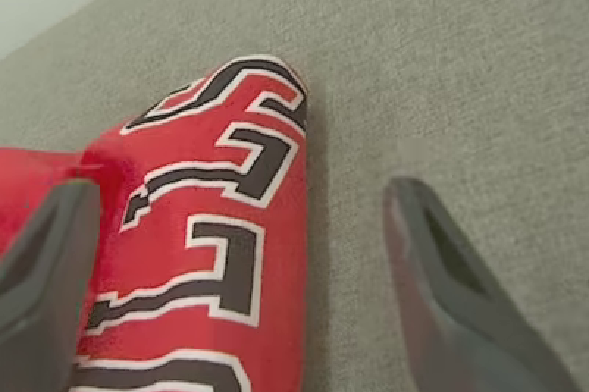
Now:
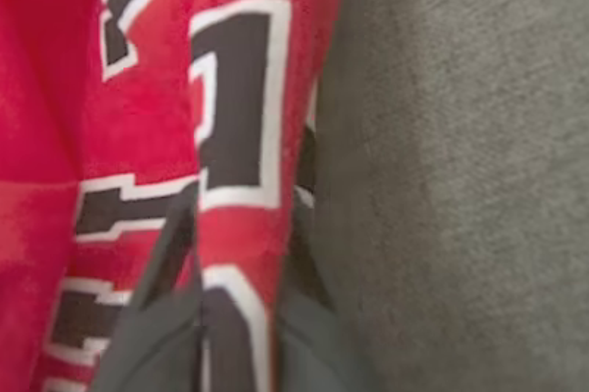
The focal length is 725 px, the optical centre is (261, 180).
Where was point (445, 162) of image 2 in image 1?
[326, 324]
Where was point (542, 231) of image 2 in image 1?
[368, 368]
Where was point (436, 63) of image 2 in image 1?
[331, 268]
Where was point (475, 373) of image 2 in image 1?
out of view
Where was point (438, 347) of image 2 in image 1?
out of view
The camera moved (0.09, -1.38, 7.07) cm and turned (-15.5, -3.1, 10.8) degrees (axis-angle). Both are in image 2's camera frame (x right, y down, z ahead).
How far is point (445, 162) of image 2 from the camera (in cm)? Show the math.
Match in image 1: (326, 324)
Lens distortion: small
Corrected for the turn = (326, 324) rotated by (15.5, 3.1, -10.8) degrees = (372, 109)
Parallax in x = 372 - 445 = -73 px
Pixels from centre = 372 - 261 = 111 px
Depth = (focal length * move right - pixels from centre * move ahead) / parallax = (725 * 0.09 - 111 * 7.07) / (-73) = (65.25 - 784.77) / (-73) = -719.52 / (-73) = 9.9 cm
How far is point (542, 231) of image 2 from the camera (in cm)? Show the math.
Match in image 1: (368, 368)
Lens distortion: small
Corrected for the turn = (368, 368) rotated by (15.5, 3.1, -10.8) degrees = (419, 143)
Parallax in x = 419 - 542 = -123 px
Pixels from centre = 419 - 261 = 158 px
Depth = (focal length * move right - pixels from centre * move ahead) / parallax = (725 * 0.09 - 158 * 7.07) / (-123) = (65.25 - 1117.06) / (-123) = -1051.81 / (-123) = 8.6 cm
